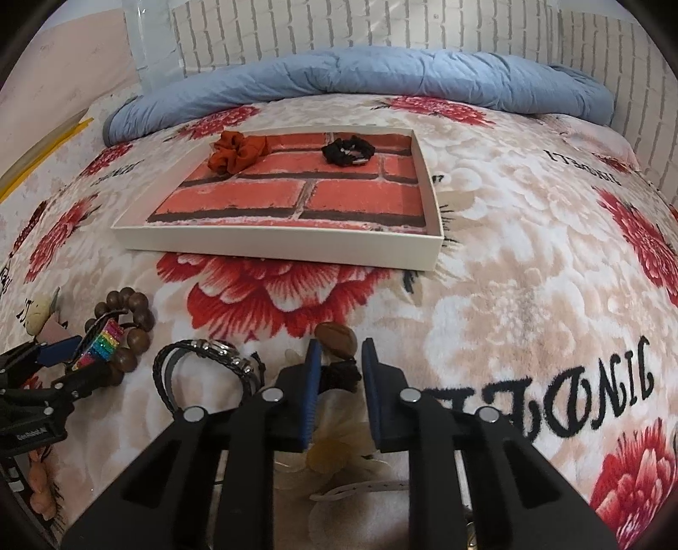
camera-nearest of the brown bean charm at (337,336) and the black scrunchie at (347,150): the brown bean charm
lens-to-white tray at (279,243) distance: 18.9 centimeters
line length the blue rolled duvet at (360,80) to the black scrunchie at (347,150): 46.5 centimeters
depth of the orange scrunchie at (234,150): 29.9 centimeters
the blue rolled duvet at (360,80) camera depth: 57.8 centimeters
